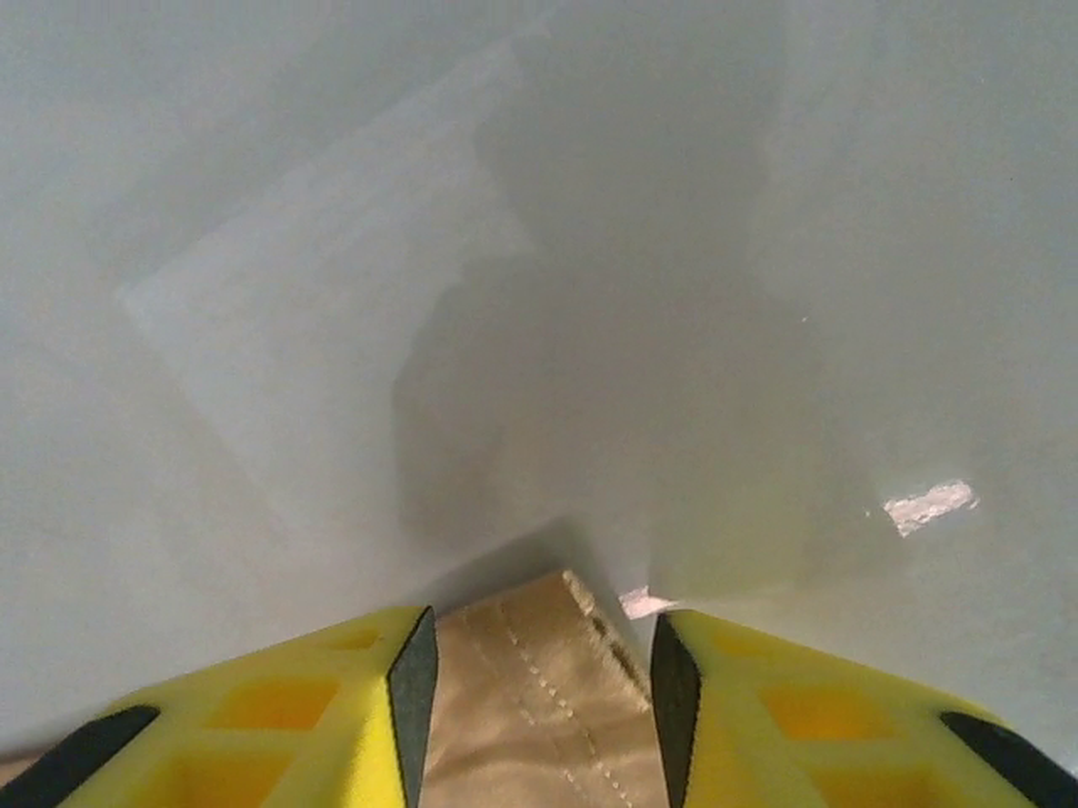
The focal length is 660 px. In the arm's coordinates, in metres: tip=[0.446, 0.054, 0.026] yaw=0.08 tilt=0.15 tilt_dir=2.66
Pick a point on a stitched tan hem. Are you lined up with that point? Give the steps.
Stitched tan hem: pixel (531, 691)
Going straight down, the gripper lands at: (548, 622)
Error right in the image ≈ -0.003 m
Error up in the image ≈ -0.014 m
Image right, in the arm's axes = (cos(yaw), sin(yaw)) = (cos(0.08), sin(0.08)) = (0.997, 0.080)
Image up, in the arm's axes = (-sin(yaw), cos(yaw)) = (-0.080, 0.997)
Move = error right · image right + error up · image up = -0.003 · (0.997, 0.080) + (-0.014) · (-0.080, 0.997) = (-0.002, -0.014) m
Goal = tip + move = (0.446, 0.054) + (-0.002, -0.014) = (0.444, 0.040) m
Distance to move = √((-0.002)² + (-0.014)²) = 0.014 m
Lined up (within 0.02 m)? 0.014 < 0.02, so yes
